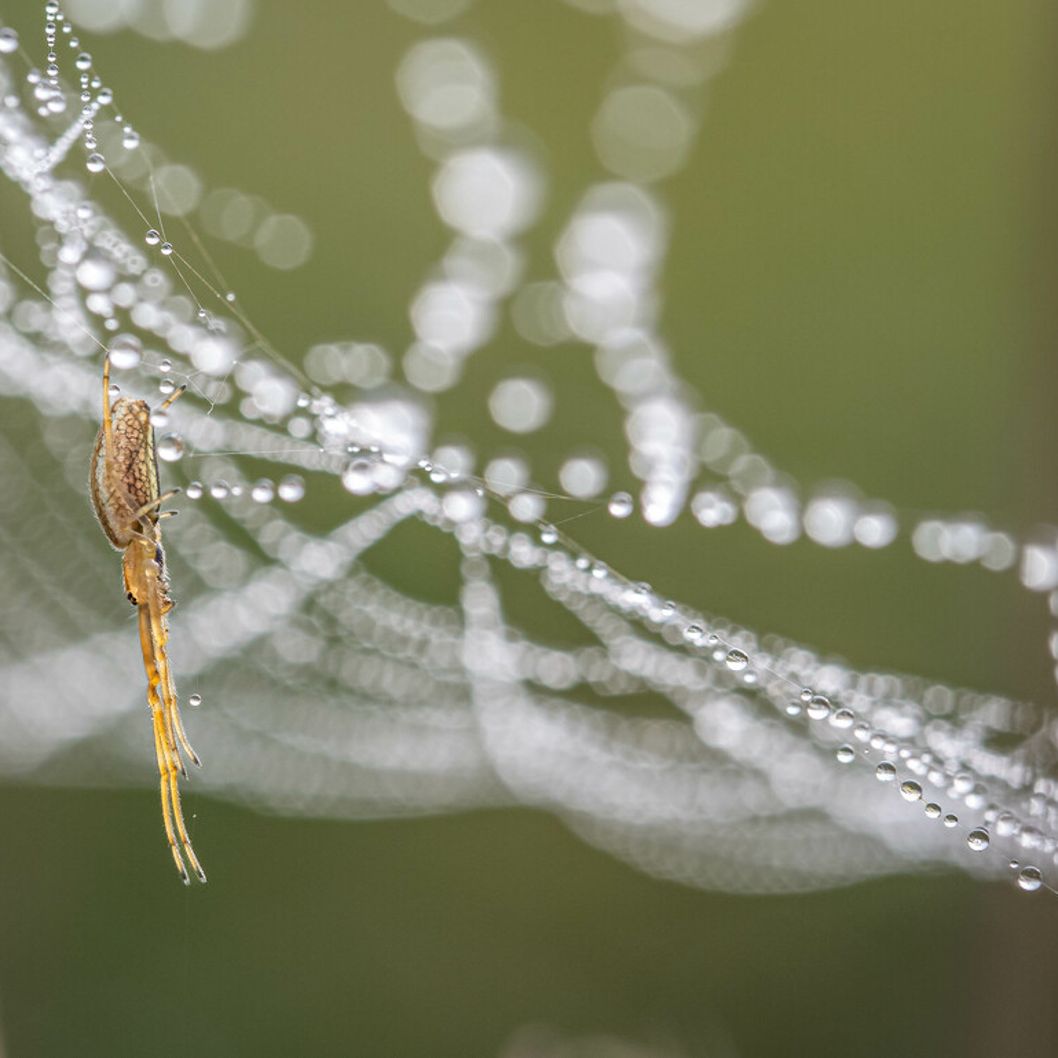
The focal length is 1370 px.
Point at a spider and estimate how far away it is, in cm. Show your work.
Pixel: (146, 581)
Edges: (108, 361), (189, 881)
Size in the image = √((189 - 108)² + (881 - 361)²) = 526 px
Actual size ≈ 2.5 cm
Depth = focal length · actual size / size in the image = 1370 · 2.5 / 526 = 6.5 cm
